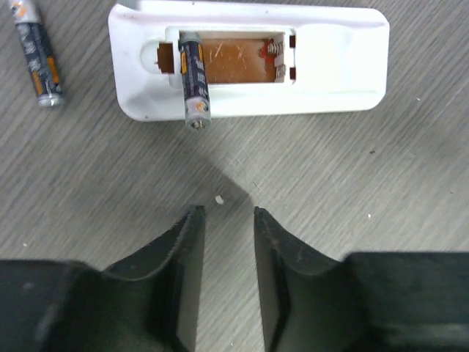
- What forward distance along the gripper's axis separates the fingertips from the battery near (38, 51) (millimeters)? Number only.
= 36
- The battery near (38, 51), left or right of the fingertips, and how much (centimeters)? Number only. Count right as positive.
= -7.9
